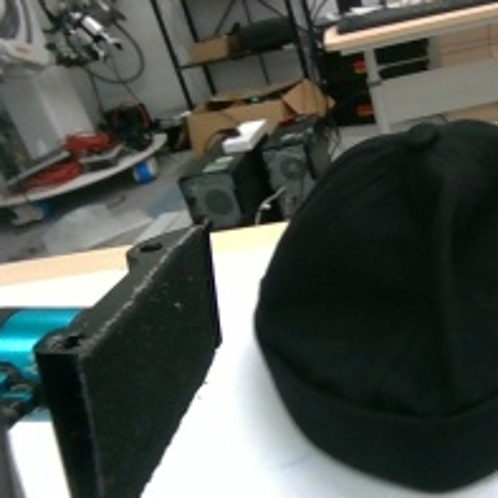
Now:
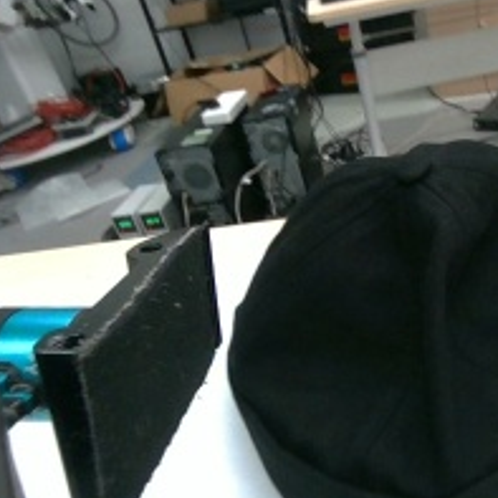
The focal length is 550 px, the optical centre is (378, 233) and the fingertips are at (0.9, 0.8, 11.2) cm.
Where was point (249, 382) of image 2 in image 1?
[274, 333]
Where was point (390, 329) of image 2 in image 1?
[403, 279]
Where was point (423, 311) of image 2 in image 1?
[431, 256]
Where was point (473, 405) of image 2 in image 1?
[479, 342]
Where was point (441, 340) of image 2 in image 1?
[447, 280]
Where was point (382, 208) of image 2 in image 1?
[394, 173]
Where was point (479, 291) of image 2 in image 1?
[484, 250]
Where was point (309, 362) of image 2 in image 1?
[329, 312]
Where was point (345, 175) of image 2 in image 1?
[360, 148]
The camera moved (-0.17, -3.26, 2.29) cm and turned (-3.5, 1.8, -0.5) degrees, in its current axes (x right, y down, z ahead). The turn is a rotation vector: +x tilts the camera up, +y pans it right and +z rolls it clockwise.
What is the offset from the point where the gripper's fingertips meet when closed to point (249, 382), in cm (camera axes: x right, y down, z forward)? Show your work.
Match in image 1: (274, 333)
Lens distortion: small
Without the rotation = (274, 333) rotated by (3.5, -1.8, 0.5) degrees = (256, 298)
Shift in y = 298 - 382 = -84 px
Pixels from centre = 298 - 233 = 65 px
Depth = (focal length · move down - pixels from centre · move ahead) / shift = (550 · (-3.26) - 65 · 2.29) / (-84) = (-1793 - 148.85) / (-84) = -1941.85 / (-84) = 23.1 cm
Right of the camera = (x - centre x) · depth / focal length = (249 - 378) · 23.1 / 550 = -5.4 cm
Down from the camera = (y - centre y) · depth / focal length = (382 - 233) · 23.1 / 550 = 6.3 cm
From the fingertips = (right, down, depth) - fingertips = (-5.4, 6.3, 23.1) - (0.9, 0.8, 11.2) = (-6.3, 5.5, 11.9) cm
Between the fingers? no
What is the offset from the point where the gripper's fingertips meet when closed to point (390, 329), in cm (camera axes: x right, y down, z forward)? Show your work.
Match in image 1: (403, 279)
Lens distortion: small
Without the rotation = (403, 279) rotated by (3.5, -1.8, 0.5) degrees = (385, 245)
Shift in y = 245 - 329 = -84 px
Pixels from centre = 245 - 233 = 12 px
Depth = (focal length · move down - pixels from centre · move ahead) / shift = (550 · (-3.26) - 12 · 2.29) / (-84) = (-1793 - 27.48) / (-84) = -1820.48 / (-84) = 21.7 cm
Right of the camera = (x - centre x) · depth / focal length = (390 - 378) · 21.7 / 550 = 0.5 cm
Down from the camera = (y - centre y) · depth / focal length = (329 - 233) · 21.7 / 550 = 3.8 cm
From the fingertips = (right, down, depth) - fingertips = (0.5, 3.8, 21.7) - (0.9, 0.8, 11.2) = (-0.4, 3.0, 10.5) cm
Between the fingers? no
